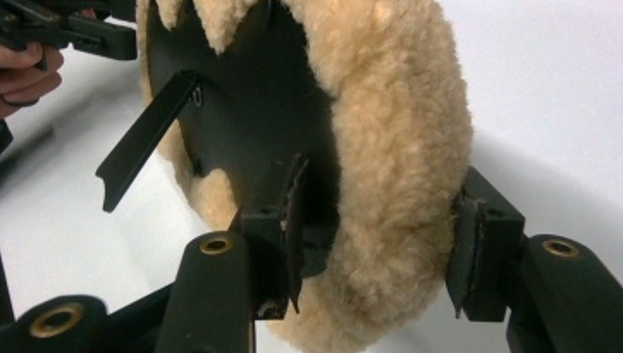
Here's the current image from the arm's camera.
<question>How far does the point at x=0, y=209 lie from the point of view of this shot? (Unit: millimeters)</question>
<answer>324 millimeters</answer>
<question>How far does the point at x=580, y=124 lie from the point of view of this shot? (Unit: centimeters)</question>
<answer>19.9 centimeters</answer>
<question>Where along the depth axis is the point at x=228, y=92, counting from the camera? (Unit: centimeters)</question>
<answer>14.5 centimeters</answer>
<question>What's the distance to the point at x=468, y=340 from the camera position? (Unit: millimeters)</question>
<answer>164 millimeters</answer>
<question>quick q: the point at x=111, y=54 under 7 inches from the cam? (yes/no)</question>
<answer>no</answer>
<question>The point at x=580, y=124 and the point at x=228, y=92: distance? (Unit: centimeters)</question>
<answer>19.0 centimeters</answer>
